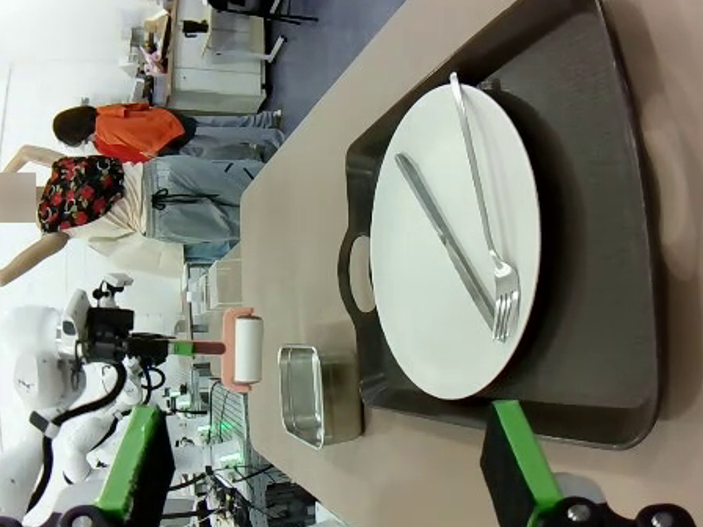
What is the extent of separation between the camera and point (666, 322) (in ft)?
0.930

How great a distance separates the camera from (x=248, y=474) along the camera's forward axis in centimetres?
206.2

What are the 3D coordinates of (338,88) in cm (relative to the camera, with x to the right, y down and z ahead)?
(-1.7, -23.5, 74.2)

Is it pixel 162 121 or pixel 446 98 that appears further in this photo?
pixel 162 121

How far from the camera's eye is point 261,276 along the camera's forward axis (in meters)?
1.132

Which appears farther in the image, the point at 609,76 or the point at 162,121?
the point at 162,121

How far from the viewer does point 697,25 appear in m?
0.251

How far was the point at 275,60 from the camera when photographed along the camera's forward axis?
4136 mm

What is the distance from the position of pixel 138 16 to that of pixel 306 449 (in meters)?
4.659

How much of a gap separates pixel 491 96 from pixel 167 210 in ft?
5.240

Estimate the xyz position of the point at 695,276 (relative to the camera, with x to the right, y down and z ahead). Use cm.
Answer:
(18.4, 0.7, 26.6)

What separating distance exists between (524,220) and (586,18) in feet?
0.467

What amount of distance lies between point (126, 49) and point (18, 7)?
43.62 inches

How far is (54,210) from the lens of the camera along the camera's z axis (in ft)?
5.797

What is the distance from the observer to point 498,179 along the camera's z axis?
1.311ft

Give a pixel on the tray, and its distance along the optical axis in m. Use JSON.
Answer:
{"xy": [604, 195], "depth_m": 0.326}

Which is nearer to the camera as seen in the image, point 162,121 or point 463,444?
point 463,444

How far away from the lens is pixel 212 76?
13.495 ft
